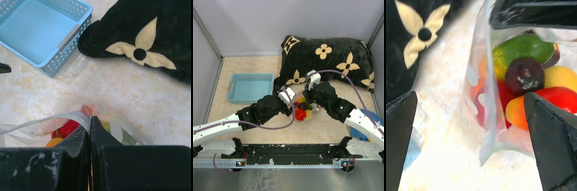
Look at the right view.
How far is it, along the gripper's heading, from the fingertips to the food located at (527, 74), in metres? Roughly 0.07 m.
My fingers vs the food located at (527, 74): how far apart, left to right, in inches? Roughly 3 in right for the food located at (527, 74).
